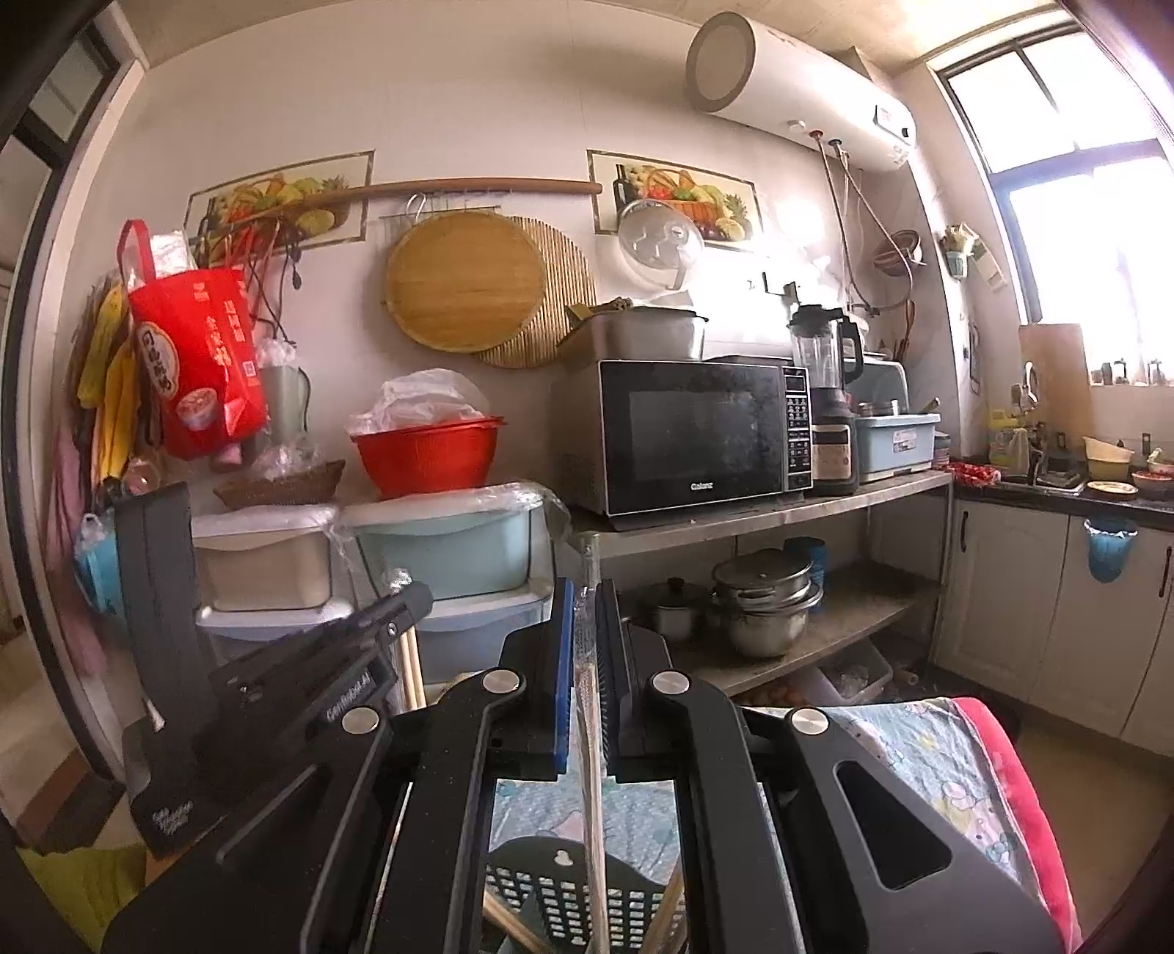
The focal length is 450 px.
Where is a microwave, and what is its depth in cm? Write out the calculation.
Pixel: (642, 435)
Edge pixels: (678, 361), (683, 507)
Apparent size = √((683 − 678)² + (507 − 361)²) = 146 px
Physical size ≈ 25.5 cm
Depth = focal length × physical size / apparent size = 450 × 25.5 / 146 = 78.6 cm
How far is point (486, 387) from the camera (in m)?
1.012
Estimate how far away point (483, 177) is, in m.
0.952
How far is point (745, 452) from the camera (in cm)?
81.6
